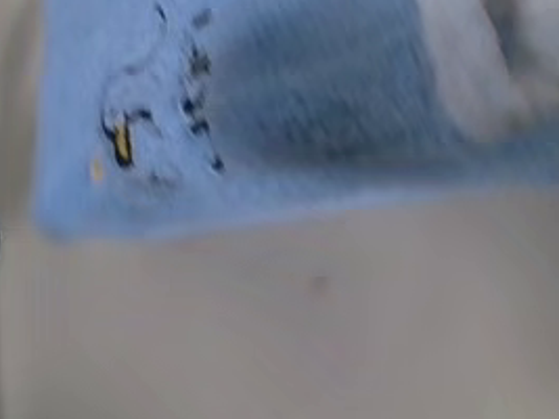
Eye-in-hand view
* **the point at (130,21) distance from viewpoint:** 16.8 cm
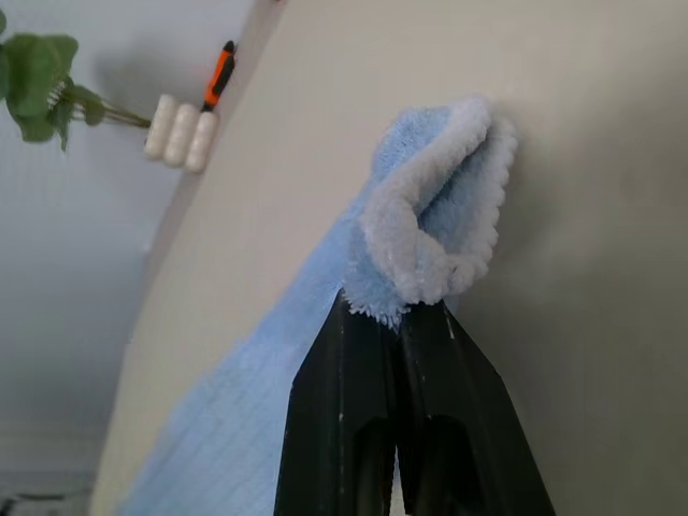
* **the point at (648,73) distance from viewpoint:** 9.1 cm
